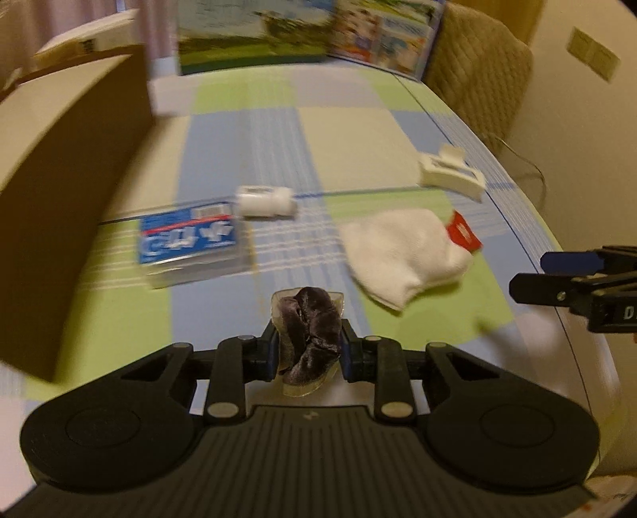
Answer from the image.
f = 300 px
I'm trying to figure out if the checked tablecloth at (346, 132) or the spot at (400, 390) is closer to the camera. Which? Answer: The spot at (400, 390).
How much distance separates the camera from the dark velvet scrunchie at (307, 333)? Measure in cm. Roughly is fine. Answer: 13 centimeters.
Say the depth of the spot at (550, 142). Measure in cm. Roughly is fine. Answer: 63 centimeters.
What distance is the spot at (506, 207) from the camera at? Measure in cm. Roughly is fine. Answer: 33 centimeters.
How far away from the viewer does the spot at (307, 33) sit? Measure in cm. Roughly is fine. Answer: 43 centimeters.
